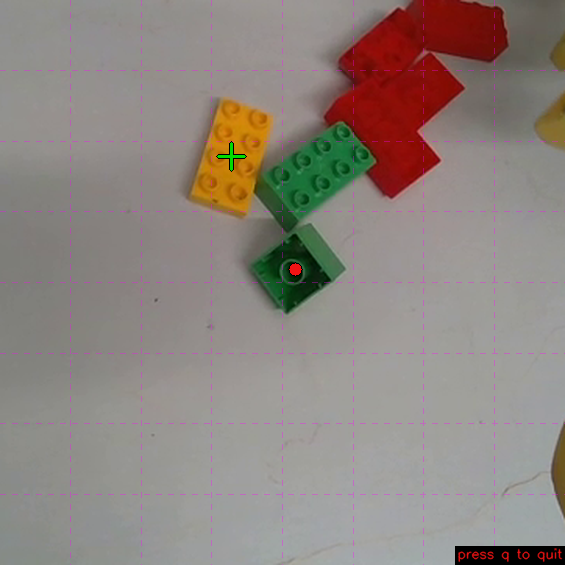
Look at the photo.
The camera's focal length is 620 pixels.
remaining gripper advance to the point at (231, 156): 9.6 in
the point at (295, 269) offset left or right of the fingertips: Right: 1.1 in
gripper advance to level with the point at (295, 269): 8.0 in
